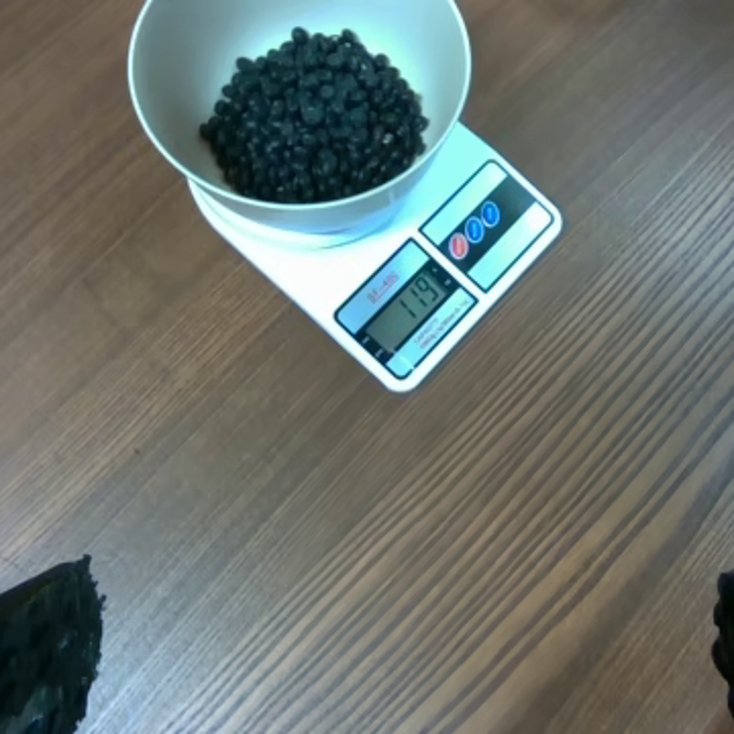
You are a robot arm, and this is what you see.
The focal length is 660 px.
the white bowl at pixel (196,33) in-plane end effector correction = 12.1 centimetres to the left / 7.9 centimetres up
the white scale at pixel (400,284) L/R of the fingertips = left
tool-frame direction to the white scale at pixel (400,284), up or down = down
